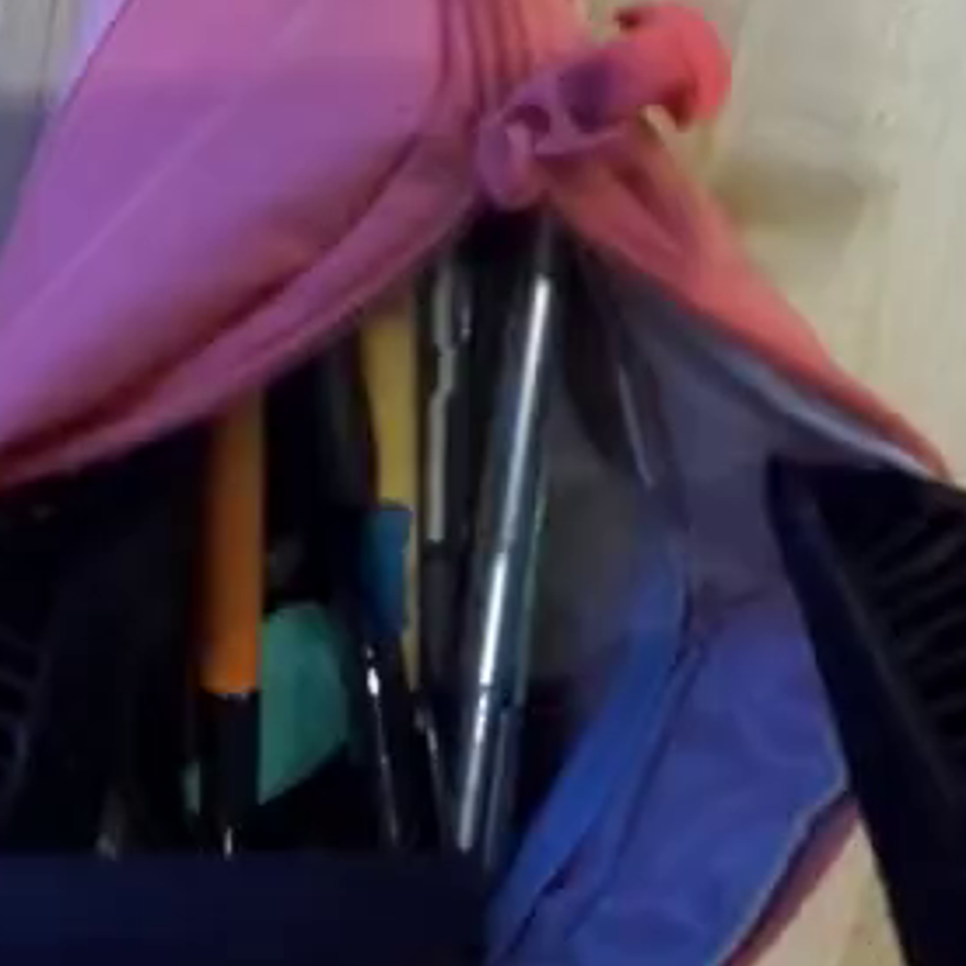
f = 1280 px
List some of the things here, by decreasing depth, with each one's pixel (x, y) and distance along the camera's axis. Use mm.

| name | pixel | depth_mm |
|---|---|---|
| black pen | [446, 498] | 197 |
| silver pen | [509, 502] | 196 |
| yellow pencil | [386, 334] | 189 |
| orange pen | [232, 607] | 183 |

